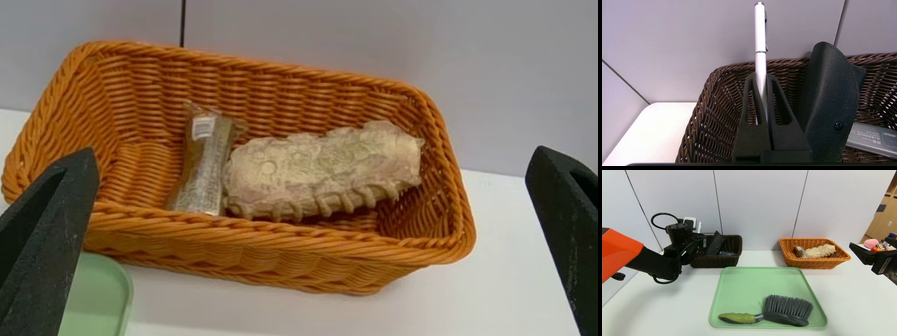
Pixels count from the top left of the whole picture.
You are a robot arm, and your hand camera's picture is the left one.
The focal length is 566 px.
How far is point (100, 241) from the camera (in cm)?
37.8
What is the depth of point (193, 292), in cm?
40.0
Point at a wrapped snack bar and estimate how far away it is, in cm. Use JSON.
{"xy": [203, 164], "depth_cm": 41.4}
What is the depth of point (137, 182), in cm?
45.0
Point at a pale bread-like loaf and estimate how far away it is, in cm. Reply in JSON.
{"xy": [321, 169], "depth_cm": 41.6}
